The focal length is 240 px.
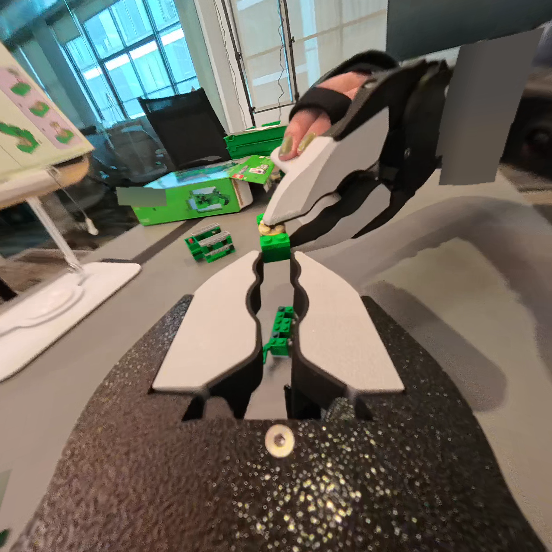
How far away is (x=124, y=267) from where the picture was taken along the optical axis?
42.3 cm

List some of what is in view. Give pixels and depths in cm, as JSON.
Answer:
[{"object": "green set box", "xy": [191, 198], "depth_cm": 53.4}, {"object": "small green assembly", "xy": [282, 330], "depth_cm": 22.0}, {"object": "stand", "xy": [53, 236], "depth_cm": 37.8}, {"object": "green brick", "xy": [276, 248], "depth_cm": 13.3}]

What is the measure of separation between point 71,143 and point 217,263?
0.28 metres

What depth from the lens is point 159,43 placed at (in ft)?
12.73

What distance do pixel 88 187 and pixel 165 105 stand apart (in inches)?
84.00

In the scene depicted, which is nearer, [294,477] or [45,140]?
[294,477]

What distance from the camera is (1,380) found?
0.27 metres

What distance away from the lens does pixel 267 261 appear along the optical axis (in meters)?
0.14

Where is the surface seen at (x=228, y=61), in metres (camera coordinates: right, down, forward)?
(-0.727, -3.288, 3.654)

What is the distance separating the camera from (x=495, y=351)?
7.16 inches

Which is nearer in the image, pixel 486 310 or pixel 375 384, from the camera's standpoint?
pixel 375 384

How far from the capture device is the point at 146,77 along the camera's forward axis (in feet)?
14.03

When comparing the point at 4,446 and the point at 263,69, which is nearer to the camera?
the point at 4,446

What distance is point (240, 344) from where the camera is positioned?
7.5 centimetres

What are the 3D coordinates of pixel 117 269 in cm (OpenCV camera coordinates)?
(-27.8, -1.3, 42.5)

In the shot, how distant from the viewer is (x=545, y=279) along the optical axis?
225 mm

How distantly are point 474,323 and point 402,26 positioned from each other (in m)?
2.89

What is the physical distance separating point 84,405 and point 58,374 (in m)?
0.07
